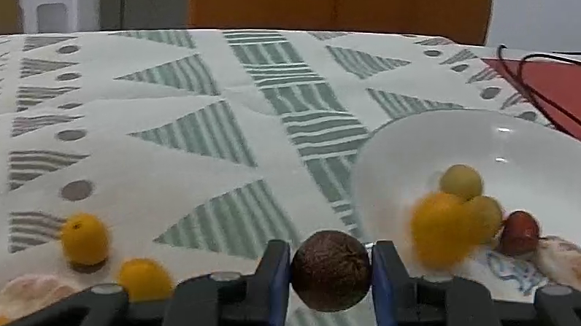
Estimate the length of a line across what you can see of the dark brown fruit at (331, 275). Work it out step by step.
True size ≈ 2.1 cm
Endpoints: (331, 230), (331, 311)
Size in pixels = 311 − 230 = 81 px
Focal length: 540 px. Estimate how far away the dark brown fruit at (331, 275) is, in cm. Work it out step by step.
Distance = focal length × true size / size in pixels = 540 × 2.1 / 81 = 14.0 cm
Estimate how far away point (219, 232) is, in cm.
26.9
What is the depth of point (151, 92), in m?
0.370
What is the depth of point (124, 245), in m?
0.249
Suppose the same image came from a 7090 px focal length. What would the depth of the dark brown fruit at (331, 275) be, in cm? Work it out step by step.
Distance = focal length × true size / size in pixels = 7090 × 2.1 / 81 = 183.8 cm
